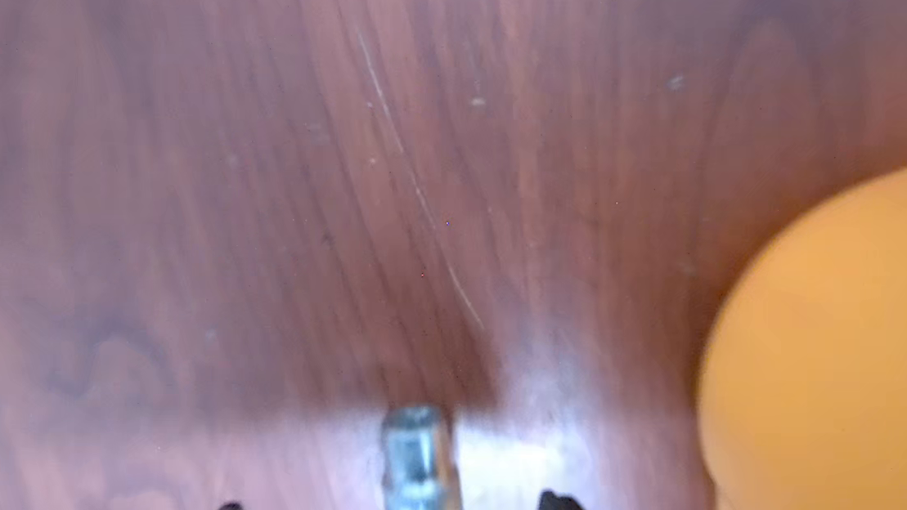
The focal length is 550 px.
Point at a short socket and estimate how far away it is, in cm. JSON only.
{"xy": [423, 495], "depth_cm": 10.5}
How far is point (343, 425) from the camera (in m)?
0.117
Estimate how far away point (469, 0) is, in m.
0.101
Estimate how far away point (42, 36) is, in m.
0.104
